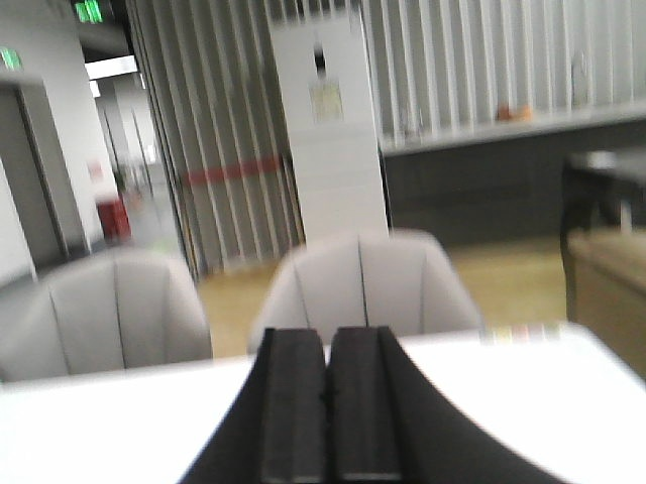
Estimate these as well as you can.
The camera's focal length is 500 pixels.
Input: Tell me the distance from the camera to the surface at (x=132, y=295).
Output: 1.26 metres
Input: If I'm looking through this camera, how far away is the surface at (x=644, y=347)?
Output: 1.24 metres
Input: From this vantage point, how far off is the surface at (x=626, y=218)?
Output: 1.69 metres
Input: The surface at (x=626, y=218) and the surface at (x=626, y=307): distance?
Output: 0.51 metres
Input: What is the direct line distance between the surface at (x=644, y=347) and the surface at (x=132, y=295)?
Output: 1.28 metres
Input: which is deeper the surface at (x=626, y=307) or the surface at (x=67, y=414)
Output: The surface at (x=626, y=307)
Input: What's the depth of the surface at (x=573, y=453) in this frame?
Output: 0.61 metres
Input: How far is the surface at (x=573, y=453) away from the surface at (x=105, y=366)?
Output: 1.07 metres
